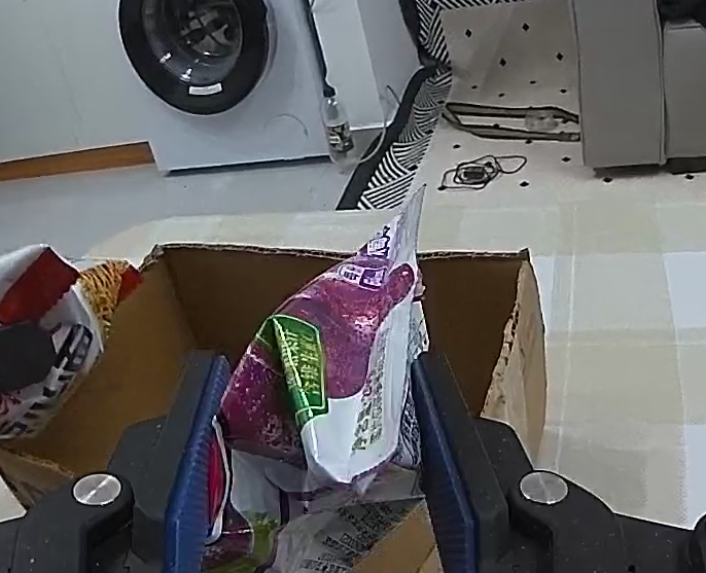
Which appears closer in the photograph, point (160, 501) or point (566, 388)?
point (160, 501)

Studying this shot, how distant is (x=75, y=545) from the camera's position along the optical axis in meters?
0.067

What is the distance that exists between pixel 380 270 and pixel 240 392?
0.112 ft

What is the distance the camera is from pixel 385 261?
0.391 feet

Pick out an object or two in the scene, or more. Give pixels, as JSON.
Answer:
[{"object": "cardboard box", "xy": [504, 327]}]

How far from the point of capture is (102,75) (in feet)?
6.585

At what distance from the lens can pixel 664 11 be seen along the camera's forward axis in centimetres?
121.3

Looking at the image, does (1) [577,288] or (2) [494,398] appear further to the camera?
(1) [577,288]

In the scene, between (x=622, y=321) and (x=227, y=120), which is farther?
(x=227, y=120)

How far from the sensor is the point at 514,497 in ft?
0.263

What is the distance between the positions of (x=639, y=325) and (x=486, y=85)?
1945 mm

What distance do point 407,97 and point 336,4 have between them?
48.2 cm

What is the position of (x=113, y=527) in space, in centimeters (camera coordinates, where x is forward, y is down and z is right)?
(7.5, 3.3, -3.1)

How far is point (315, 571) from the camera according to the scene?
0.115 m

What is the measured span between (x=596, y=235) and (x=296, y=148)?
5.313 feet

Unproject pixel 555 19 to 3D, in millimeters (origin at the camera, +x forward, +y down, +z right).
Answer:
(2007, -924, 729)

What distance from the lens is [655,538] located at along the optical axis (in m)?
0.075

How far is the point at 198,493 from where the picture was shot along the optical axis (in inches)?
3.45
